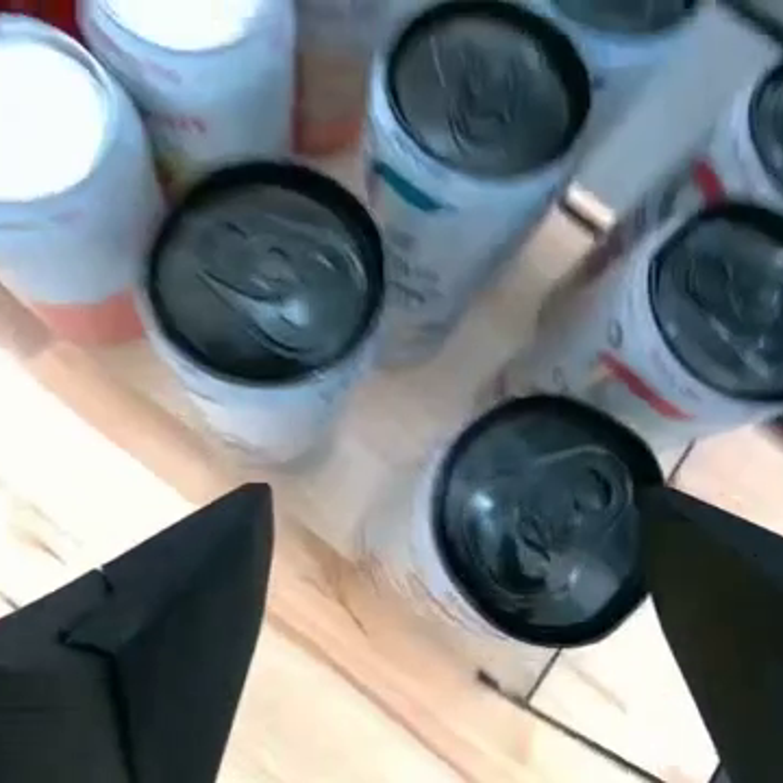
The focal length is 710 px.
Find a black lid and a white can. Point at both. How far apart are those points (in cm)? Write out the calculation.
Black lid: pixel (547, 468), depth ≈ 15.5 cm
White can: pixel (199, 55), depth ≈ 20.0 cm
Offset in the image plane ≈ 14.4 cm
Depth offset = 20.0 − 15.5 = 4.5 cm
Total distance = √(offset in the image plane² + depth offset²) = √(14.4² + 4.5²) = 15.1 cm
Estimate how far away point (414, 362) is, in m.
0.306
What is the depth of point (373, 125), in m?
0.176
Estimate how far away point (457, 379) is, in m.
0.314
